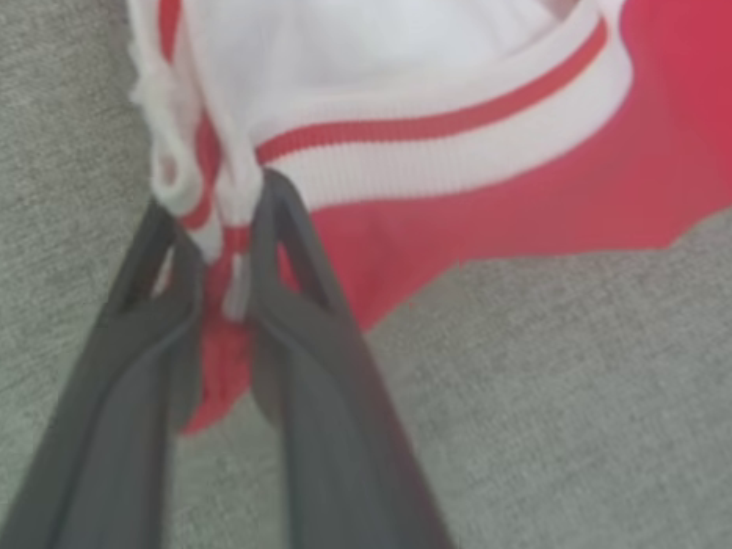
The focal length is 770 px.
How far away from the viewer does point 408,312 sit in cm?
16.2

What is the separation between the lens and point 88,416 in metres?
0.068

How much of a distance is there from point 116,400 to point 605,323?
127 millimetres

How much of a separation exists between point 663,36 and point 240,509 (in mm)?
129

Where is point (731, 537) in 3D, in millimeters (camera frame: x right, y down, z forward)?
(81, 57, 192)

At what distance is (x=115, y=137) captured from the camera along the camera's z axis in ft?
0.464

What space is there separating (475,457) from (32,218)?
0.102 metres

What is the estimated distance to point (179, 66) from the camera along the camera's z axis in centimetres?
11.4

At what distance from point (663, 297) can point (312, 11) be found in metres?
0.101

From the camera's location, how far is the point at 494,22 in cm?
14.1

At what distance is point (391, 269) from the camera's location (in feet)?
0.495

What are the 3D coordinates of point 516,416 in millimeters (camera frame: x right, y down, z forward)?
(31, 29, 171)

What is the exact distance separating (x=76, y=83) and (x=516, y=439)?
0.116 meters

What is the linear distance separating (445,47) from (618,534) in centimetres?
11.3

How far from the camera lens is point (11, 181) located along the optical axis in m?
0.137

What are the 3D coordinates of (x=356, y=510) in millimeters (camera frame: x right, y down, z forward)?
(-1, 19, 67)

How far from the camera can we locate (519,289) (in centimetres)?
16.7

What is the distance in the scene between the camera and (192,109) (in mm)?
112
